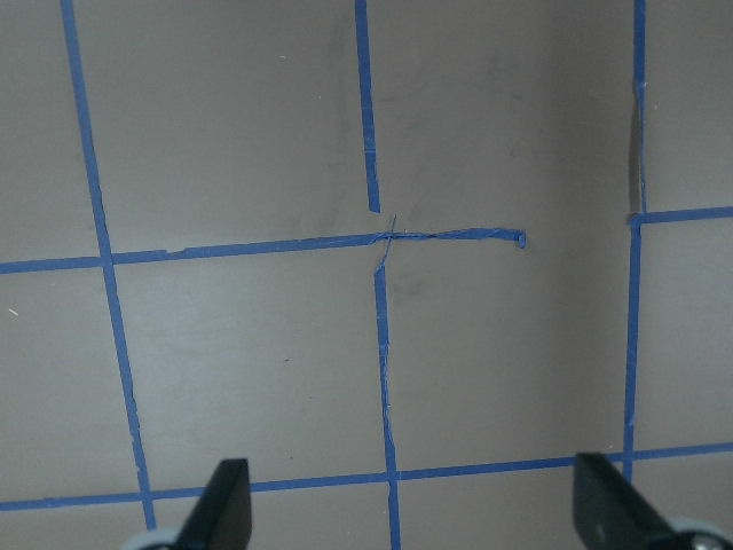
Pixel 709,254 has a depth from the camera of 0.492 meters.
The depth at pixel 668,105 is 0.465 meters.
Pixel 158,41 lies at roughly 0.444 meters from the camera.
The estimated distance from pixel 234,25 to pixel 434,476 is 0.453 meters.
Pixel 234,25 appears at a camera distance of 0.443 meters.
The distance between the lens and pixel 434,476 is 0.529 meters.
As the crow flies, pixel 310,359 to pixel 709,254 is 0.384 meters.
